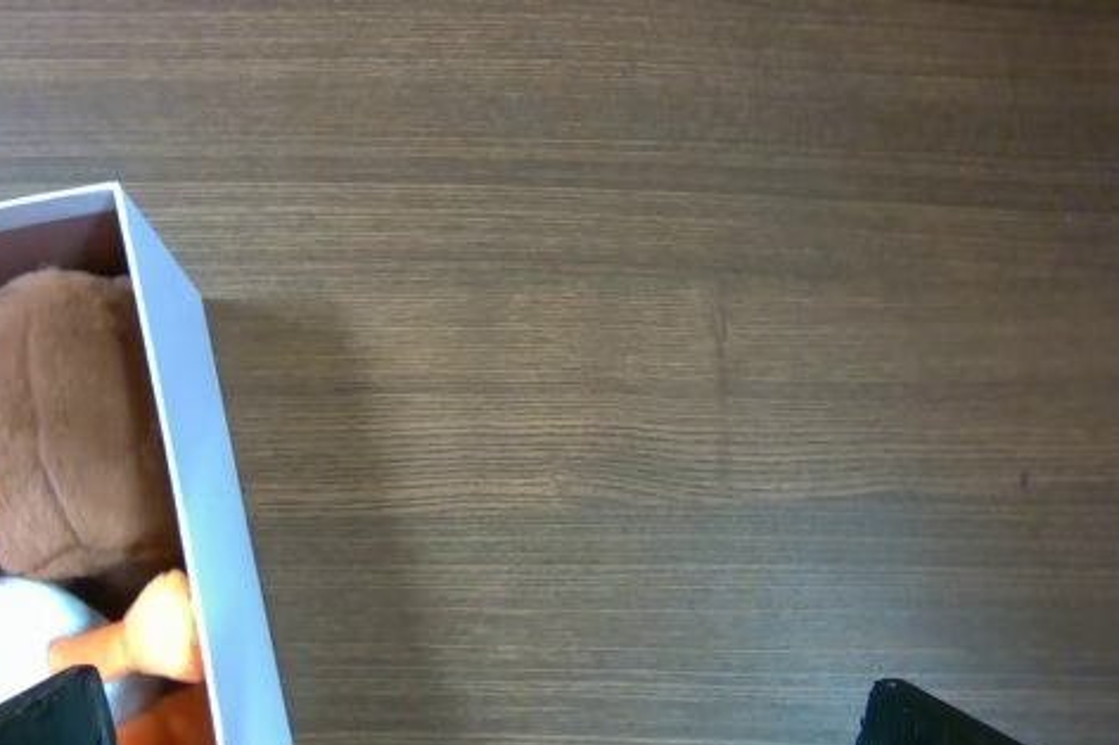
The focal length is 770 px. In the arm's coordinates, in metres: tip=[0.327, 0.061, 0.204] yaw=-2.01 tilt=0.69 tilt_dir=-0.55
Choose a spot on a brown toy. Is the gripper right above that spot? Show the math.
Brown toy: at (60, 414)
Going straight down, the gripper lands at: (447, 652)
Offset right in the picture ≈ -0.121 m
Offset up in the picture ≈ 0.070 m
Picture right, in the arm's axes = (cos(yaw), sin(yaw)) = (cos(-2.01), sin(-2.01)) = (-0.425, -0.905)
Picture up, in the arm's axes = (-sin(yaw), cos(yaw)) = (0.905, -0.425)
Move = offset right × picture right + offset up × picture up = -0.121 × (-0.425, -0.905) + 0.070 × (0.905, -0.425) = (0.115, 0.080) m
New position = tip + move = (0.327, 0.061) + (0.115, 0.080) = (0.442, 0.141) m
Distance to move = √(0.115² + 0.080²) = 0.140 m
Lined up (within 0.02 m)? 0.140 ≥ 0.02, so no
